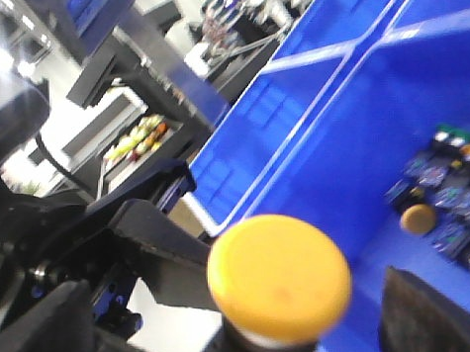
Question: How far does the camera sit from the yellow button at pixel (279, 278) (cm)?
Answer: 12.6 centimeters

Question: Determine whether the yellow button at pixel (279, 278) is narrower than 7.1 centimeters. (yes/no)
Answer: yes

